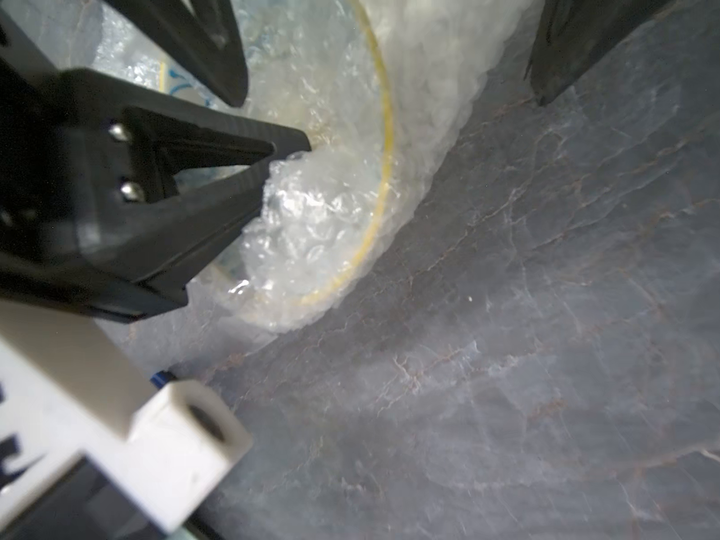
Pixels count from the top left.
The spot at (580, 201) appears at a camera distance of 106 mm.
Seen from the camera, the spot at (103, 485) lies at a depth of 83 mm.
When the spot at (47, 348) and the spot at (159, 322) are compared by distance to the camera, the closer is the spot at (47, 348).
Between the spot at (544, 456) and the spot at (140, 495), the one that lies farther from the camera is the spot at (544, 456).
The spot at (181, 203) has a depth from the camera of 100 mm.
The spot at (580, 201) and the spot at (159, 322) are 343 mm apart.
